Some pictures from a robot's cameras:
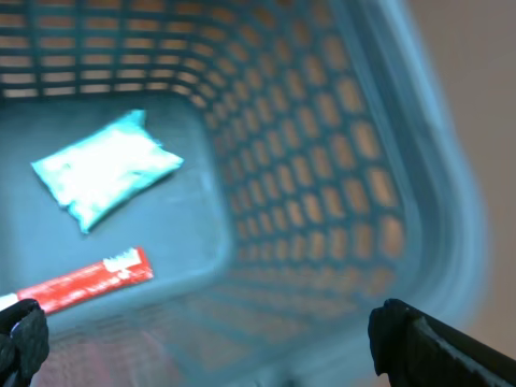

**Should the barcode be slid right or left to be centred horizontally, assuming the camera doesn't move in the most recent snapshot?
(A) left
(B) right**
B

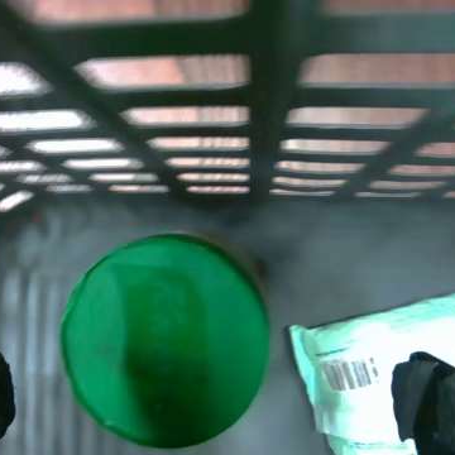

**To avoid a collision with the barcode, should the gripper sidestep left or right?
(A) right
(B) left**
B

